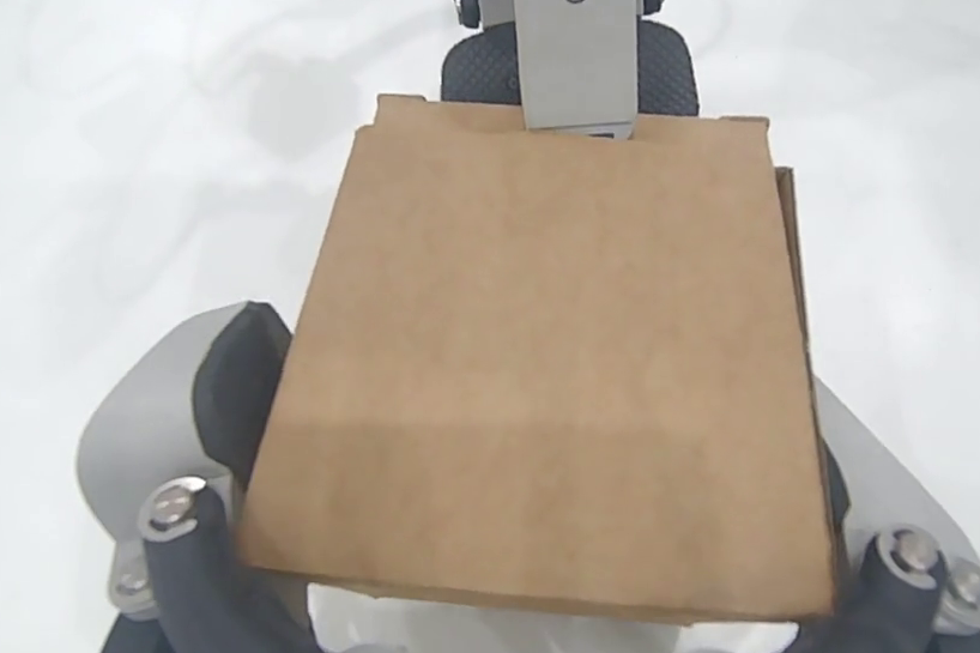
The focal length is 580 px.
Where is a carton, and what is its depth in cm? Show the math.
Position in the image: (550, 374)
Opposite edges: (291, 344), (811, 376)
Size in pixels = sqrt((811 - 291)**2 + (376 - 344)**2) = 521 px
Real size ~ 8.2 cm
Depth = focal length * real size / size in pixels = 580 * 8.2 / 521 = 9.1 cm
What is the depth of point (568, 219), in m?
0.10
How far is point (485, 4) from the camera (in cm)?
13.9
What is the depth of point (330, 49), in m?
0.23
